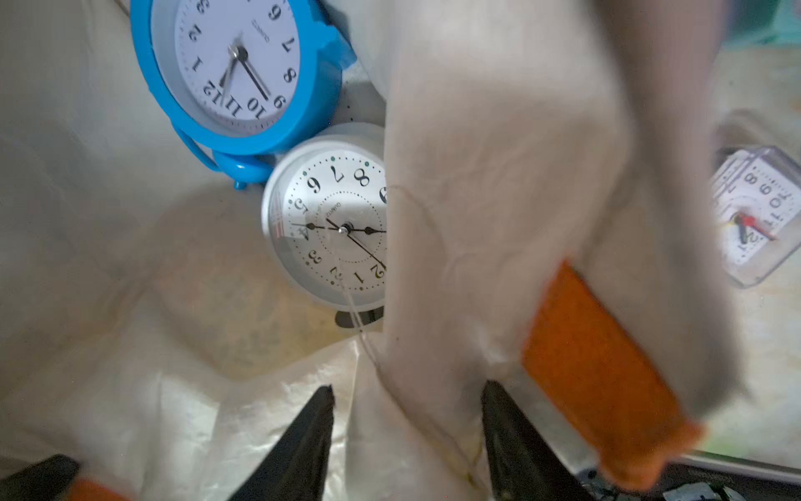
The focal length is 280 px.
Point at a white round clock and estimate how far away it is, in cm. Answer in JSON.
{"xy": [329, 226], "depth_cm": 17.3}
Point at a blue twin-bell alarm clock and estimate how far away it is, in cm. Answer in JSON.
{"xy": [234, 65], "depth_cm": 15.9}
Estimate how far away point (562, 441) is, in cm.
8.6
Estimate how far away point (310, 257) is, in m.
0.18
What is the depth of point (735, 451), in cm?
22.5
